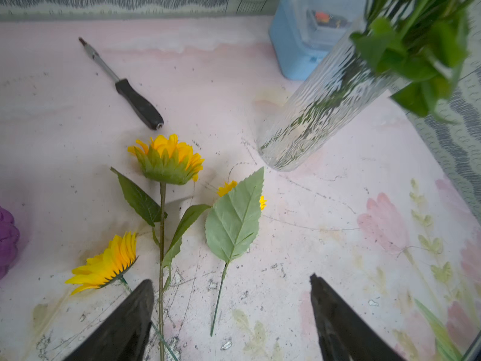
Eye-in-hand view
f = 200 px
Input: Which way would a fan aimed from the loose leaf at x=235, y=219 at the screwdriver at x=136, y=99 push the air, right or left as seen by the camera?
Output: Left.
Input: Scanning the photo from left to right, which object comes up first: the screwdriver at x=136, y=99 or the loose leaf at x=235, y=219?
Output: The screwdriver.
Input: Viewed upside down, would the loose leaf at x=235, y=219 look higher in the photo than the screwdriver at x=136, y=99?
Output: Yes.
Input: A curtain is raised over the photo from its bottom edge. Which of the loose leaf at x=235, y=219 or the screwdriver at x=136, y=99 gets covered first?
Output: The loose leaf.
